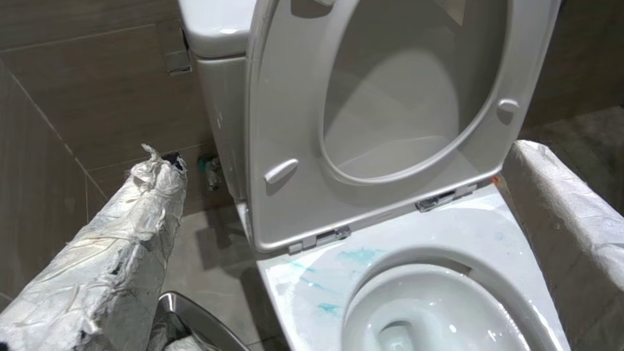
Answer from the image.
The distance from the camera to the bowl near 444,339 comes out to 711 millimeters.
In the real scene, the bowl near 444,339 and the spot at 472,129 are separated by 379 millimeters, point to point.
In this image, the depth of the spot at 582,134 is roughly 1258 millimeters.
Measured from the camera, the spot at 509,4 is 419 millimeters away.
